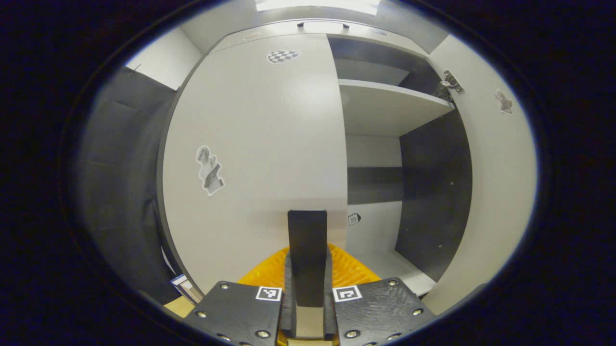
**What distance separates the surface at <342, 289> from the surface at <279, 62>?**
28.7cm

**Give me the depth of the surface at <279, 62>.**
16.4cm

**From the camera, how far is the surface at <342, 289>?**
6.2cm

